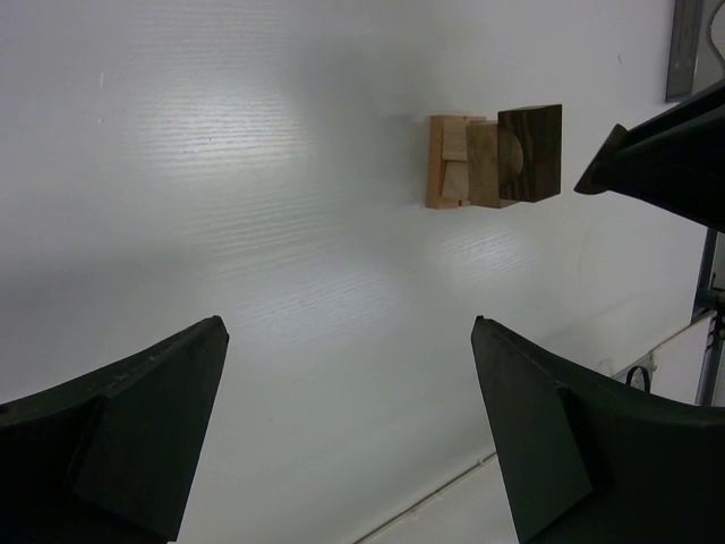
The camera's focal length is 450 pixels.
Point (628, 415) and point (180, 441): distance? Report lengths in centimeters.

10

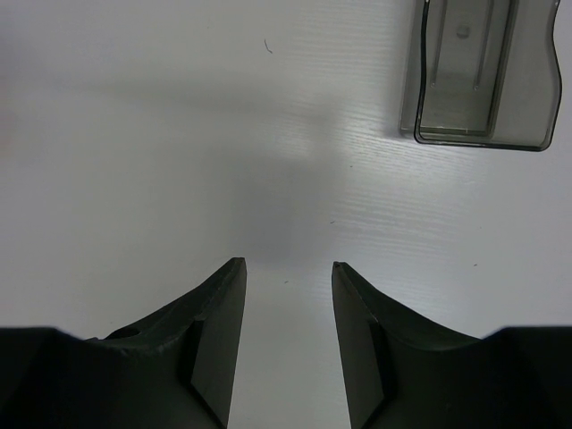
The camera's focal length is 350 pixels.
Point (126, 88) and point (411, 137): distance? Report lengths in centimeters.

23

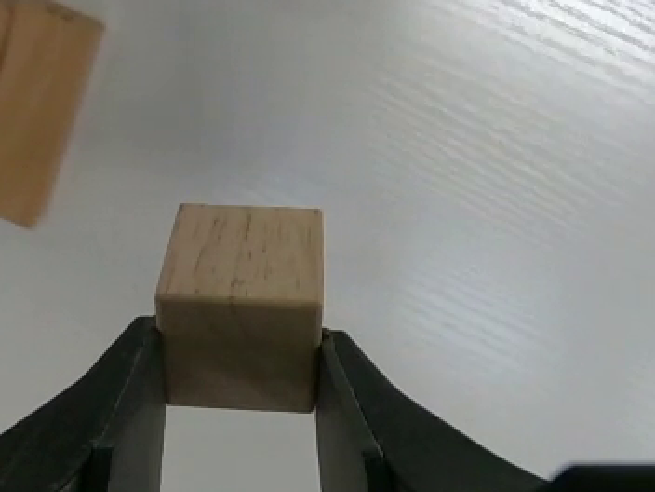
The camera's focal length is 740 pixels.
Point (495, 483) and point (315, 466): distance? Report lengths in centimeters.

25

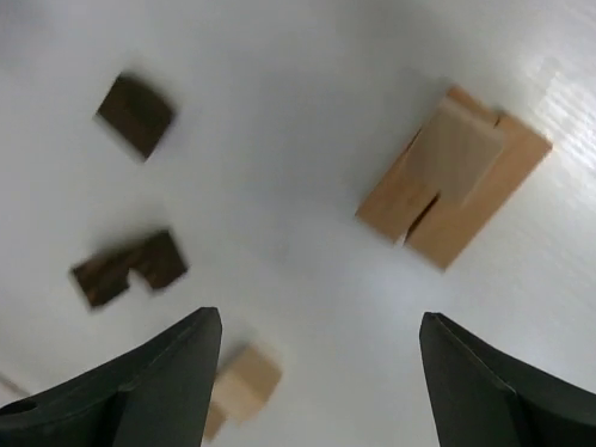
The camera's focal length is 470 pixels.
Point (251, 24) and point (343, 84): distance? Report lengths in centimeters.

5

